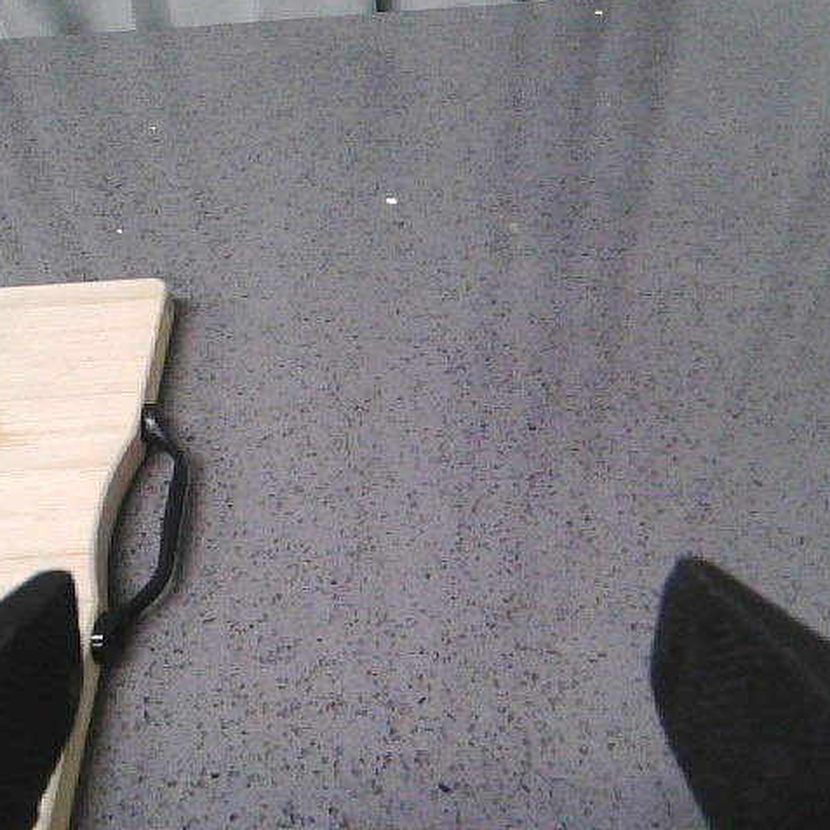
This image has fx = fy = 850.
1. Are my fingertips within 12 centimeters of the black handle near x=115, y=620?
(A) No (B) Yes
(A)
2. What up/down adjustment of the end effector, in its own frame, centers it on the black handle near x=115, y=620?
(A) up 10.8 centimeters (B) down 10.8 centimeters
(B)
